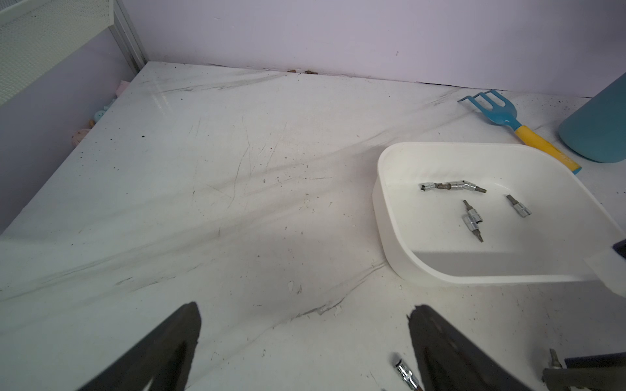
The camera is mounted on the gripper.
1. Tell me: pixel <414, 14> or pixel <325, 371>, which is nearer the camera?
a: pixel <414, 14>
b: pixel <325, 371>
b
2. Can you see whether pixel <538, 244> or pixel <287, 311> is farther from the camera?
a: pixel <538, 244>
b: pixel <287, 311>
a
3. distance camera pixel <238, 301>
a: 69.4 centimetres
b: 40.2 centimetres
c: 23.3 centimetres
c
